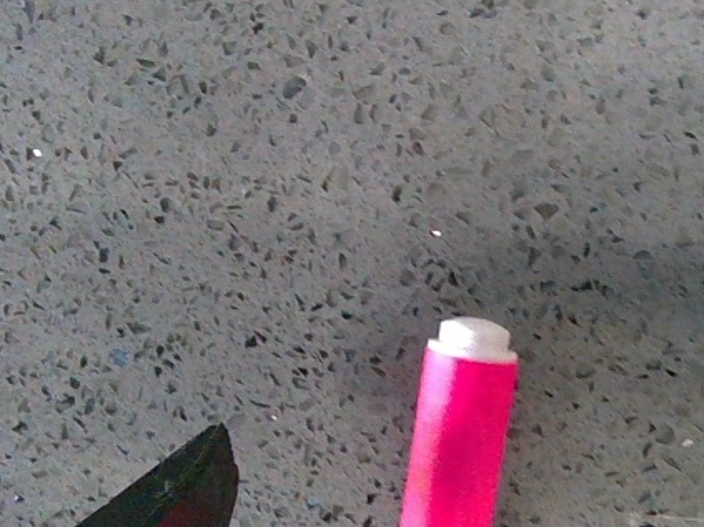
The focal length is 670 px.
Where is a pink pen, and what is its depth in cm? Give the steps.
Position in the image: (468, 366)
Edge pixels: (403, 501), (493, 514)
Size in the image = √((493 - 403)² + (514 - 501)²) = 91 px
Actual size ≈ 1.5 cm
Depth = focal length · actual size / size in the image = 670 · 1.5 / 91 = 11.0 cm
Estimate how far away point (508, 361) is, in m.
0.110
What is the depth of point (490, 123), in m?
0.118
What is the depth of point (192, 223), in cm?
12.6
